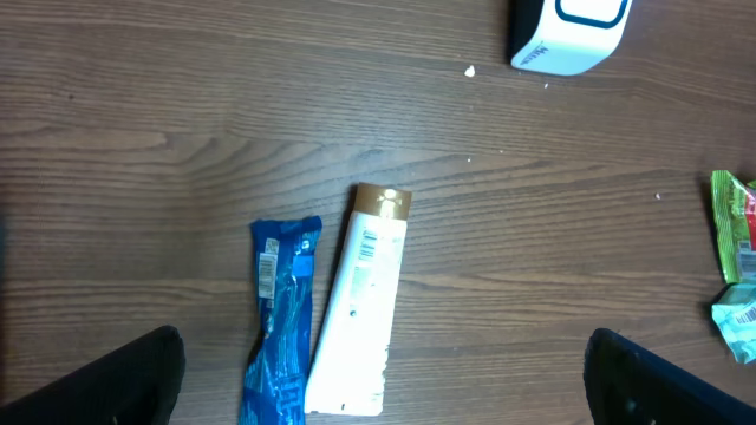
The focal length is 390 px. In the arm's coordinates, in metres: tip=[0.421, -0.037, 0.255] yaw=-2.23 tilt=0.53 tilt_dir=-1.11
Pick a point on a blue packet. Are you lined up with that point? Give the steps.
Blue packet: at (285, 240)
Where the gripper would land: (309, 256)
Error right in the picture ≈ -0.020 m
Error up in the picture ≈ 0.013 m
Picture right, in the arm's axes = (cos(yaw), sin(yaw)) = (cos(-2.23), sin(-2.23)) = (-0.612, -0.790)
Picture up, in the arm's axes = (-sin(yaw), cos(yaw)) = (0.790, -0.612)
Move = error right * picture right + error up * picture up = -0.020 * (-0.612, -0.790) + 0.013 * (0.790, -0.612) = (0.023, 0.008) m
Target = tip + move = (0.421, -0.037) + (0.023, 0.008) = (0.444, -0.029) m
Length of the move = sqrt(0.023^2 + 0.008^2) = 0.024 m
Lined up (within 0.02 m)? 0.024 >= 0.02, so no
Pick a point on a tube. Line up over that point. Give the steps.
Tube: at (345, 384)
Where the gripper would land: (309, 256)
Error right in the picture ≈ 0.034 m
Error up in the picture ≈ -0.116 m
Picture right, in the arm's axes = (cos(yaw), sin(yaw)) = (cos(-2.23), sin(-2.23)) = (-0.612, -0.790)
Picture up, in the arm's axes = (-sin(yaw), cos(yaw)) = (0.790, -0.612)
Move = error right * picture right + error up * picture up = 0.034 * (-0.612, -0.790) + (-0.116) * (0.790, -0.612) = (-0.112, 0.044) m
Target = tip + move = (0.421, -0.037) + (-0.112, 0.044) = (0.309, 0.007) m
Length of the move = sqrt((-0.112)^2 + 0.044^2) = 0.120 m
Lined up before moving (within 0.02 m)? 0.120 >= 0.02, so no
